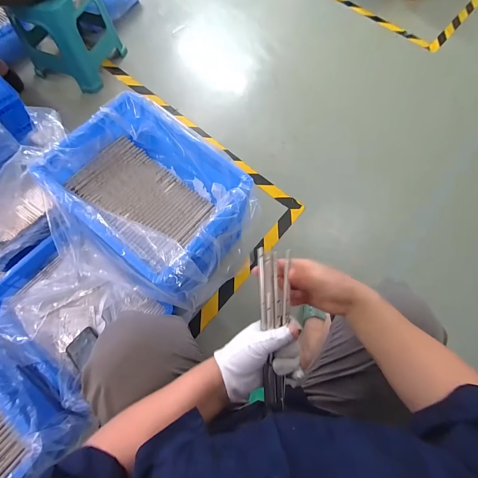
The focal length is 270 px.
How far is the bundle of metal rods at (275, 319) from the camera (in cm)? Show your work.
Opposite edges: (273, 253), (273, 409)
Actual size ≈ 20.2 cm
Apparent size = 409 - 253 = 156 px
Distance = focal length * actual size / apparent size = 270 * 20.2 / 156 = 35.0 cm
